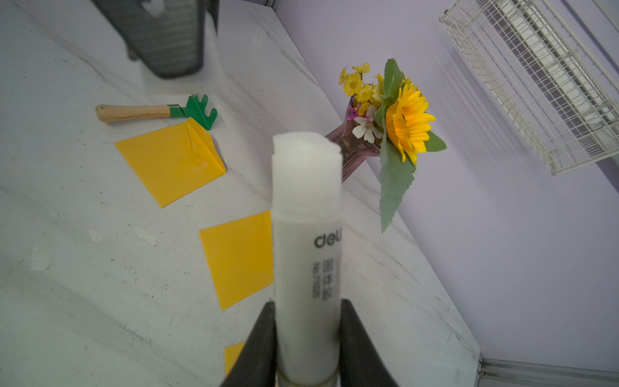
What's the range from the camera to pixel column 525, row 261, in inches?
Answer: 18.8 inches.
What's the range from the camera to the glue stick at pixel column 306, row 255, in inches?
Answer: 2.6 inches.
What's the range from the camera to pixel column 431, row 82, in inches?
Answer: 19.5 inches.
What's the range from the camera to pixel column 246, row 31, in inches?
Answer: 22.9 inches.
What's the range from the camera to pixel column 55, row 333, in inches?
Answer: 8.5 inches.
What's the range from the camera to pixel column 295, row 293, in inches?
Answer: 2.7 inches.
